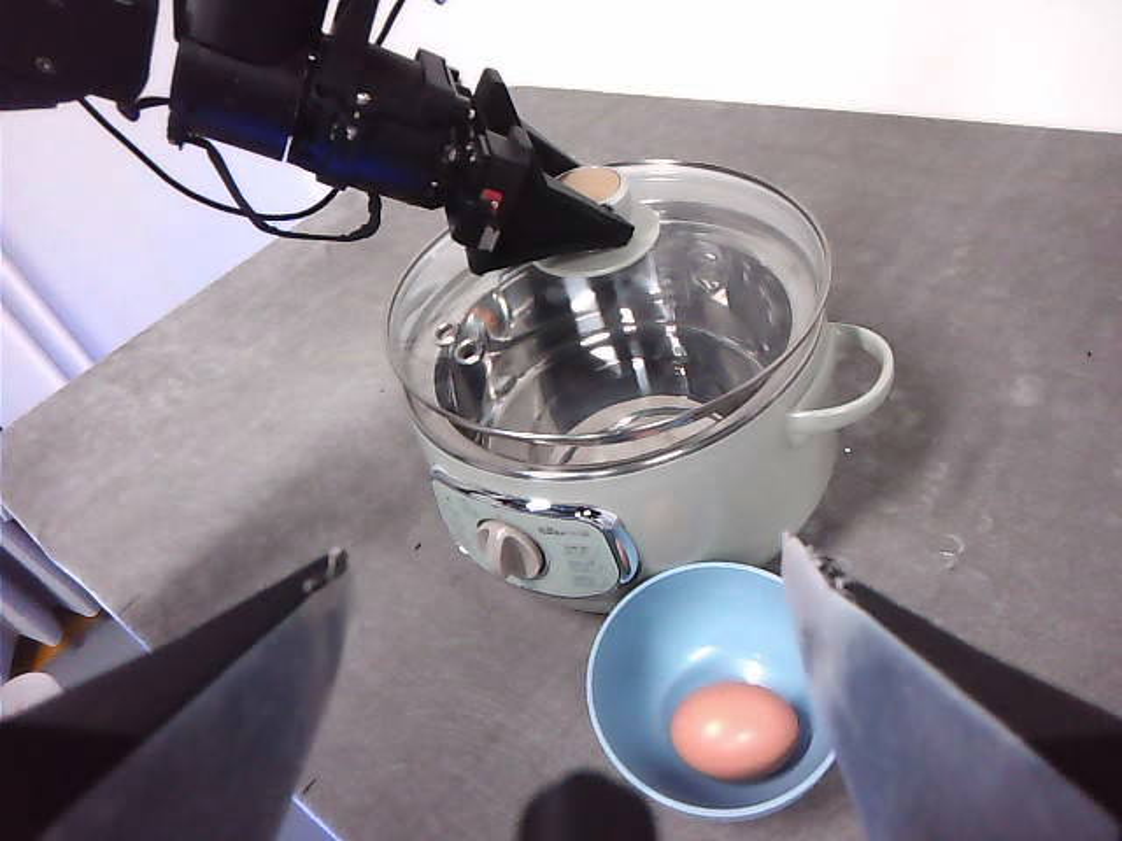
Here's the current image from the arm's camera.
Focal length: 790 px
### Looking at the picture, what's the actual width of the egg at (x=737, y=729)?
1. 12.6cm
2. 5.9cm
2

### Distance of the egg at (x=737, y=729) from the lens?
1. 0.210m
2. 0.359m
2

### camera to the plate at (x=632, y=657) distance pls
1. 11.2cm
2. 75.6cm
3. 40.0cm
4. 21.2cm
3

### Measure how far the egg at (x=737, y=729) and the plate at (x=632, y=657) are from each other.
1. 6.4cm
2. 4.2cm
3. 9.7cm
1

